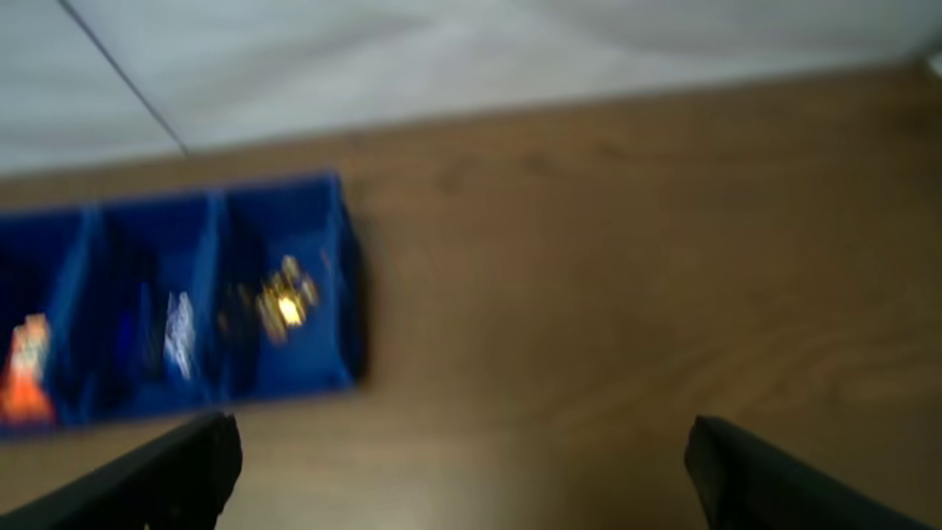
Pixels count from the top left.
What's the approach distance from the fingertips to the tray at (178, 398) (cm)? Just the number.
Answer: 19.4
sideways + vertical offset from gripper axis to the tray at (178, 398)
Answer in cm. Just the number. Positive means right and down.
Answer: [-22.2, 18.2]
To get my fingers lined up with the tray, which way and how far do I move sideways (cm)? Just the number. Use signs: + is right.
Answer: -22.2
